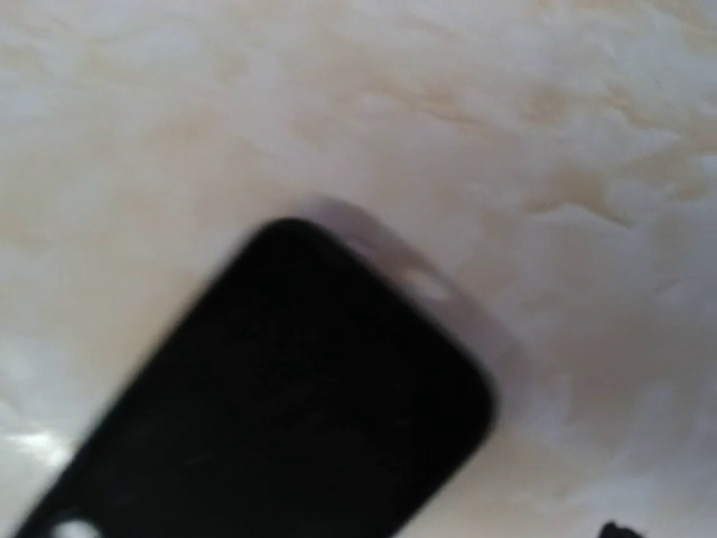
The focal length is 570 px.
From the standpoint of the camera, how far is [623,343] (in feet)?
0.441

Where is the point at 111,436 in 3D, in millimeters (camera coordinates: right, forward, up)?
(-66, 147, -46)

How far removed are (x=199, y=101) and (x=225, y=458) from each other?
95mm

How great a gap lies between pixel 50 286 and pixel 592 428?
0.500 feet

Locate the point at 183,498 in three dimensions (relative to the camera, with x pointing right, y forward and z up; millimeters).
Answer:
(-44, 140, -60)

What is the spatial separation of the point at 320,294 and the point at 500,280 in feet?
0.145

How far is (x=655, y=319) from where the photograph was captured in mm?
134

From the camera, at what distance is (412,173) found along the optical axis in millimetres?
142

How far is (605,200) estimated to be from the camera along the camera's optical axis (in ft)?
0.447

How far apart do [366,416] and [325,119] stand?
2.98 inches

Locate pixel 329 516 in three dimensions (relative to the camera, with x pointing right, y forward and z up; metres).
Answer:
(-0.006, 0.136, -0.061)

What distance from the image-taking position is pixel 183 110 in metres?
0.150

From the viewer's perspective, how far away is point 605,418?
5.29 inches

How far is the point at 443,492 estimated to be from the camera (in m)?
0.139

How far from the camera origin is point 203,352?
0.142m

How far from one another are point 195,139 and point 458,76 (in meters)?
0.072

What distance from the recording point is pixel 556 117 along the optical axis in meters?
0.138

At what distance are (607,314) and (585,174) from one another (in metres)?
0.036
